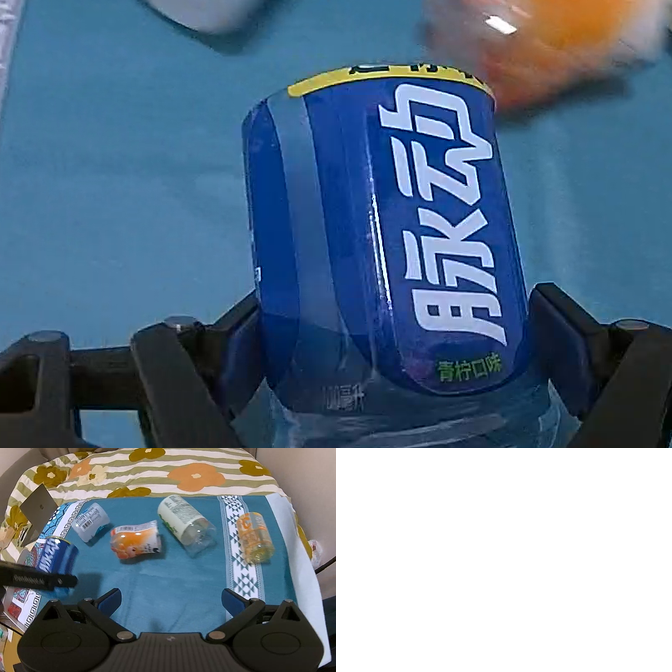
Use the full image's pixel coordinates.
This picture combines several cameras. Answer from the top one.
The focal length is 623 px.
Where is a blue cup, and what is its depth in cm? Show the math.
Pixel: (388, 229)
Endpoints: (255, 285), (520, 259)
Apparent size = √((520 - 255)² + (285 - 259)²) = 266 px
True size ≈ 5.4 cm
Distance = focal length × true size / apparent size = 623 × 5.4 / 266 = 12.6 cm
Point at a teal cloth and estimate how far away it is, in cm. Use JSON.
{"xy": [130, 146], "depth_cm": 23.0}
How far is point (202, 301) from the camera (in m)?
0.215
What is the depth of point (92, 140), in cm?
22.7
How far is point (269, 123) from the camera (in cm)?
12.7
